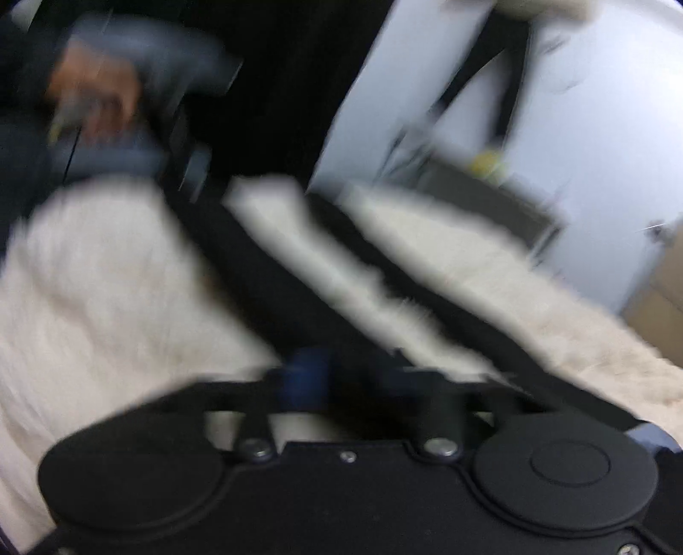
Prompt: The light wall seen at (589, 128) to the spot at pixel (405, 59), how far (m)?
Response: 1.277 m

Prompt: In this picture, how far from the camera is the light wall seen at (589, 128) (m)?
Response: 1.164 m

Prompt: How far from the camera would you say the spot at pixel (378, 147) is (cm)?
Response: 210.9 cm

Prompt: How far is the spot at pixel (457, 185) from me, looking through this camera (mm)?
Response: 1761 mm

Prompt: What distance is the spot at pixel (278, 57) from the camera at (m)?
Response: 1.221 m

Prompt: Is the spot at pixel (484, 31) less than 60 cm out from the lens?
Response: no

